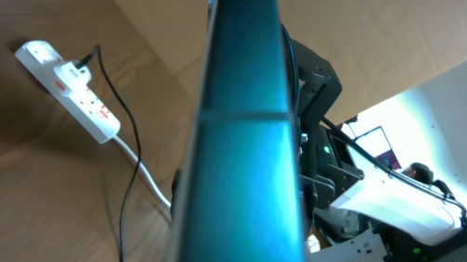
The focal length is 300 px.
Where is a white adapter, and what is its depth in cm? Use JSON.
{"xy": [64, 79], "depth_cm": 48.8}
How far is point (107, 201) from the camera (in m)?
0.508
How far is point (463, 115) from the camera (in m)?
3.477
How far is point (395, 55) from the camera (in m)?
0.815
